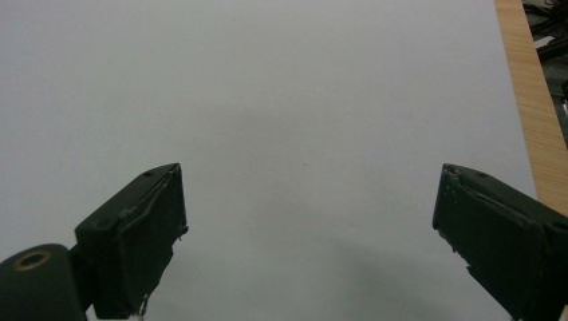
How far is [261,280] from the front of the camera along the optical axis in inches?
4.89

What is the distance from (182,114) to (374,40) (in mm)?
144

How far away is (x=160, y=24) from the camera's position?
0.217 meters

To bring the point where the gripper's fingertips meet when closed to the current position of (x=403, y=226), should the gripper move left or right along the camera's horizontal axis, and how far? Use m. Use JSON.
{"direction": "right", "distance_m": 0.048}

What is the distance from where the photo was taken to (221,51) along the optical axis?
0.662 ft

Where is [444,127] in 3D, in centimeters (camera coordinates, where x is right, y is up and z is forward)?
(9.4, 1.9, 17.0)

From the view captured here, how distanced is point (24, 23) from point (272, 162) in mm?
233

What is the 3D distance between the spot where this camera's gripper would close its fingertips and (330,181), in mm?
41

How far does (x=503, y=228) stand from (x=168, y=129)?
156 mm

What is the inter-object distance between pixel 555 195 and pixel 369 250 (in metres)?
0.117

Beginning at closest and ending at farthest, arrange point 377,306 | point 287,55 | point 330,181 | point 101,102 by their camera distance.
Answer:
point 377,306 → point 330,181 → point 101,102 → point 287,55

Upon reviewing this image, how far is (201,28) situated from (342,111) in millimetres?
125

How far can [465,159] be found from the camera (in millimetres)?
158

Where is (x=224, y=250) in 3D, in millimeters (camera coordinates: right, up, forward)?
(-27, -41, 131)

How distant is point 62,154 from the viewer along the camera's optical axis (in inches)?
6.22

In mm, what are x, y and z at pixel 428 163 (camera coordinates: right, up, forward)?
(78, -2, 156)

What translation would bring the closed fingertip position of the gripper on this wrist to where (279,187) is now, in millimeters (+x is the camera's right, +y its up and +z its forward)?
(-11, -7, 35)

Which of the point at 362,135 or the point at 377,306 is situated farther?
the point at 362,135

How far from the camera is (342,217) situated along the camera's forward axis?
0.458 feet

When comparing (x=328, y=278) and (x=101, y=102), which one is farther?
(x=101, y=102)

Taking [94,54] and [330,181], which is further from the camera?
[94,54]

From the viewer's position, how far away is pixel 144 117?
0.559 feet

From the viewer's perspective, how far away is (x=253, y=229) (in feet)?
0.447

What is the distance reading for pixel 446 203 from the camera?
86mm

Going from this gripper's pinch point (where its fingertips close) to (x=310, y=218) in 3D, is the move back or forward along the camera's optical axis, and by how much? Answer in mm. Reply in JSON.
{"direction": "forward", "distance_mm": 27}

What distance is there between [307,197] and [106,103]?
134 mm

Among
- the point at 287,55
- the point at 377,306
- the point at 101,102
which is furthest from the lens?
the point at 287,55
